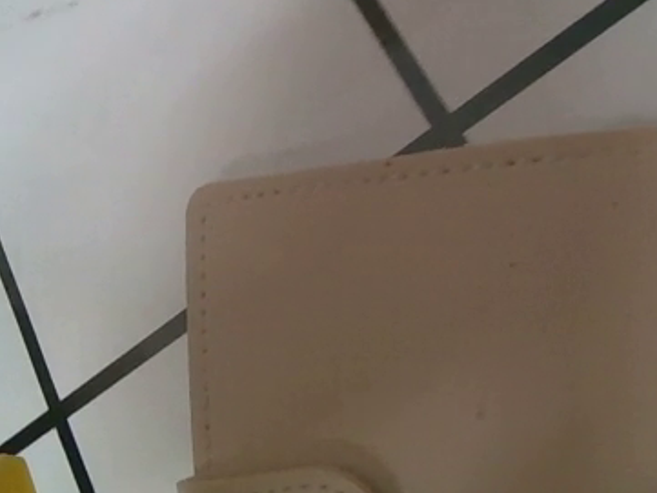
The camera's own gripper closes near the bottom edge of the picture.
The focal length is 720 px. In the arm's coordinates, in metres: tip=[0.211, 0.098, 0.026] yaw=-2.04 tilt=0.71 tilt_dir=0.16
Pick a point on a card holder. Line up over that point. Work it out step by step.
Card holder: at (483, 362)
Spot straight below the gripper: (386, 489)
Offset right in the image ≈ 0.013 m
Offset up in the image ≈ 0.017 m
Image right, in the arm's axes = (cos(yaw), sin(yaw)) = (cos(-2.04), sin(-2.04)) = (-0.452, -0.892)
Image up, in the arm's axes = (-sin(yaw), cos(yaw)) = (0.892, -0.452)
Move = offset right × image right + offset up × image up = 0.013 × (-0.452, -0.892) + 0.017 × (0.892, -0.452) = (0.009, -0.019) m
New position = tip + move = (0.211, 0.098) + (0.009, -0.019) = (0.220, 0.079) m
Distance to move = √(0.009² + (-0.019)²) = 0.021 m
Lined up before the move (within 0.02 m)? 0.021 ≥ 0.02, so no
